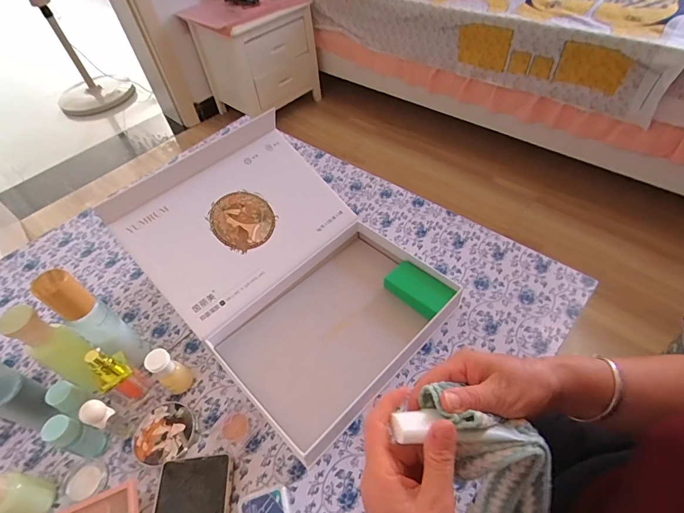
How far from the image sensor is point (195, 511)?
37.6 cm

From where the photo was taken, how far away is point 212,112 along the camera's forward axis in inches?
83.19

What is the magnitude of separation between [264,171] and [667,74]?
1286 millimetres

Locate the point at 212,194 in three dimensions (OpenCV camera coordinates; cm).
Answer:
(-18.7, -8.9, 54.7)

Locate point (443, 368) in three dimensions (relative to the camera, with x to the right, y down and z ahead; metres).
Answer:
(0.080, 0.088, 0.298)

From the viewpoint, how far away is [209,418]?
459 mm

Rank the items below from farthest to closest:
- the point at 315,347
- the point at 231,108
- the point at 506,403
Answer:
the point at 231,108 > the point at 315,347 > the point at 506,403

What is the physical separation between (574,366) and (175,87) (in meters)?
2.187

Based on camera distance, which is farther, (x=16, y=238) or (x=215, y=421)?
(x=16, y=238)

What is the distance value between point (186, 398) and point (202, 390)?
2.0 cm

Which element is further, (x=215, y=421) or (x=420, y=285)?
(x=420, y=285)

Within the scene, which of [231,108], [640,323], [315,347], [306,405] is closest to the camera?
[306,405]

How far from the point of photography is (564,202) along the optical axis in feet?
4.838

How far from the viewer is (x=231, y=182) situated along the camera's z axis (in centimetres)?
56.4

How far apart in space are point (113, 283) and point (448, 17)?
1.552 m

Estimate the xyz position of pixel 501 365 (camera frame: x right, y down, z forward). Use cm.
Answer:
(12.4, 8.5, 29.5)

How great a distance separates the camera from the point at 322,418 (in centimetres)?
42.8

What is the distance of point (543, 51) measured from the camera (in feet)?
4.413

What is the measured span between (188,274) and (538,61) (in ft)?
4.713

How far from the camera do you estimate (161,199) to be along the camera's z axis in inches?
20.86

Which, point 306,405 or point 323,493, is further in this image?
point 306,405

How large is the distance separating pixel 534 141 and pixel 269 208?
1381mm

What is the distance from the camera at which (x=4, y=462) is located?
0.450m
